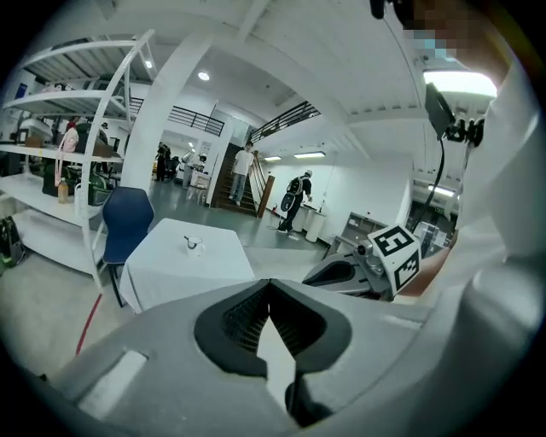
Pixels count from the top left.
| estimated depth of the spot at pixel (x=188, y=125) | 4.3 metres |
| estimated depth of the spot at pixel (x=359, y=166) | 2.6 metres |
| estimated depth of the spot at pixel (x=211, y=212) | 2.8 metres |
| estimated depth of the spot at pixel (x=387, y=161) | 2.1 metres |
| estimated depth of the spot at pixel (x=196, y=210) | 2.6 metres |
| estimated depth of the spot at pixel (x=377, y=241) | 0.2 metres |
